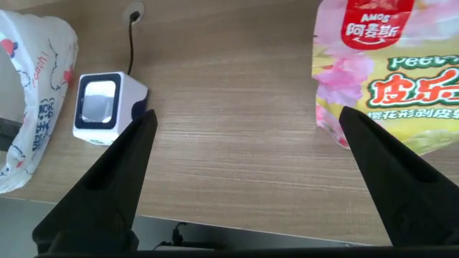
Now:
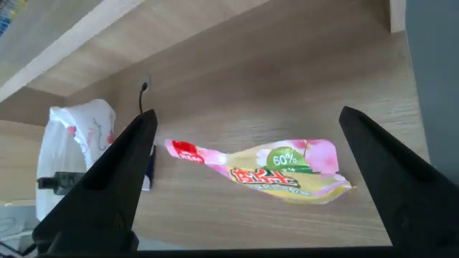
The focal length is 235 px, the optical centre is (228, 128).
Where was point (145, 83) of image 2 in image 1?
[137, 12]
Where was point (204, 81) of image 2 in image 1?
[232, 17]
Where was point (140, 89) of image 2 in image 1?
[128, 19]
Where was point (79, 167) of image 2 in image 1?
[3, 111]
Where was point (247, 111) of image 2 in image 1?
[298, 55]
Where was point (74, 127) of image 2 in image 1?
[14, 43]
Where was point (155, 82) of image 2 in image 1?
[153, 12]
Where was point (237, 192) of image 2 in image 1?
[285, 146]
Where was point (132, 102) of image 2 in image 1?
[112, 34]
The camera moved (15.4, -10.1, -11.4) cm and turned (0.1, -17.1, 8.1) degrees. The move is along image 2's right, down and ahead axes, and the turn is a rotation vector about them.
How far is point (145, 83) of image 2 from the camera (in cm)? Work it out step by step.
Match in image 1: (137, 12)
Lens distortion: small
Corrected for the turn = (137, 12) rotated by (-0.1, 17.1, -8.1) degrees = (197, 29)
Disparity in y = 29 - 83 = -54 px
Pixels from centre = 29 - 128 = -99 px
Depth = (focal length * move down - pixels from centre * move ahead) / disparity = (235 * (-10.1) - (-99) * (-11.4)) / (-54) = (-2373.5 - 1128.6) / (-54) = -3502.1 / (-54) = 64.9 cm
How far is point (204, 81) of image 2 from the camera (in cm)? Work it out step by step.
Match in image 1: (232, 17)
Lens distortion: small
Corrected for the turn = (232, 17) rotated by (-0.1, 17.1, -8.1) degrees = (288, 8)
Disparity in x = 288 - 204 = 84 px
Pixels from centre = 288 - 228 = 60 px
Depth = (focal length * move right - pixels from centre * move ahead) / disparity = (235 * 15.4 - 60 * (-11.4)) / 84 = (3619 - (-684)) / 84 = 4303 / 84 = 51.2 cm
